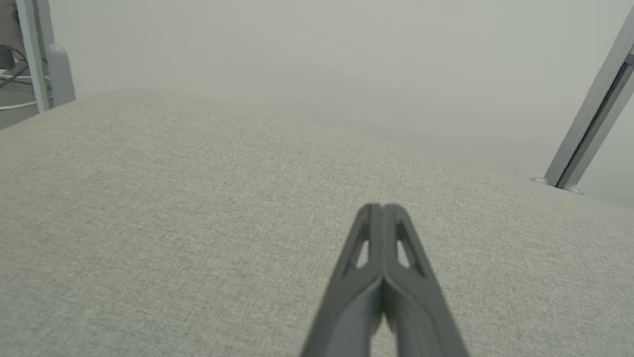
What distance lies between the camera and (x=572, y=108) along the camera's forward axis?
2.013 feet

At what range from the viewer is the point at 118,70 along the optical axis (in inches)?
34.52

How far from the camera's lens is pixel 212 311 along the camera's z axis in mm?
224

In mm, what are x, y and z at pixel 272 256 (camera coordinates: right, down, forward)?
(-27, 50, 261)

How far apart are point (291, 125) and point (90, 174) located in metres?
0.20

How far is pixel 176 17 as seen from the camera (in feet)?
2.54

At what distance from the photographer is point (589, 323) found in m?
0.23

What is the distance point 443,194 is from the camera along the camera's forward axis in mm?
352

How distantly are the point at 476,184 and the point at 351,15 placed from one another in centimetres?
41.2

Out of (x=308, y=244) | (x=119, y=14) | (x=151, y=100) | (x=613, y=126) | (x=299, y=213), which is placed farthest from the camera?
(x=119, y=14)

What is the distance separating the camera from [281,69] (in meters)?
0.76

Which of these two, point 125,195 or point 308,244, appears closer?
point 308,244

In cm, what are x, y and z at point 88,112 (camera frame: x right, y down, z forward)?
(-21.6, -6.3, 42.4)

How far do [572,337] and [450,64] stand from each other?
20.66 inches

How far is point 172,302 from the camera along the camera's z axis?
0.23 m

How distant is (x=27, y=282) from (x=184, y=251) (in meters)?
0.08

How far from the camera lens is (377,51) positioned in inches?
26.79

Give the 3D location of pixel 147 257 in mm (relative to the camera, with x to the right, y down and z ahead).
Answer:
(-98, 47, 254)

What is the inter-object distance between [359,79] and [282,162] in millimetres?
399

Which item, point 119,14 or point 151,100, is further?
point 119,14

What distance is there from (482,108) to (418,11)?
19.7 centimetres

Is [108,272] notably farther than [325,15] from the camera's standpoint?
No

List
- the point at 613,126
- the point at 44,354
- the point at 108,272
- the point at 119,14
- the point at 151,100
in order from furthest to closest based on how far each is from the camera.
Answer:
the point at 119,14
the point at 613,126
the point at 151,100
the point at 108,272
the point at 44,354
